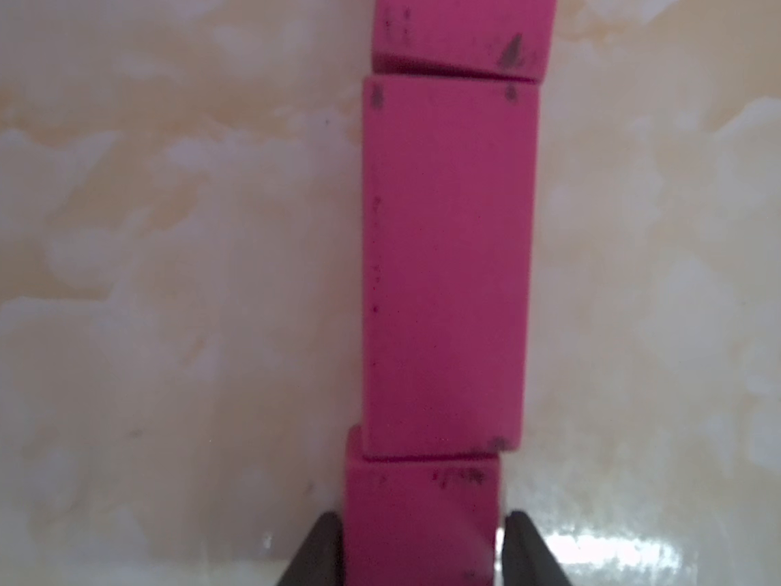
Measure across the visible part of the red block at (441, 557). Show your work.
True span ≈ 2.6 cm
Edges: (345, 557), (494, 557)
Span in the image = 494 − 345 = 149 px
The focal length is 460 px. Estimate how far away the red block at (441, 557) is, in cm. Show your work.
Distance from the camera = focal length × true span / span in the image = 460 × 2.6 / 149 = 8.0 cm
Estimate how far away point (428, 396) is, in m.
0.07
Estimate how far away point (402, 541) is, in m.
0.08
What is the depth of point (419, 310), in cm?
7.3
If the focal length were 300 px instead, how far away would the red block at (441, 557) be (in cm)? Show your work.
Distance from the camera = focal length × true span / span in the image = 300 × 2.6 / 149 = 5.2 cm
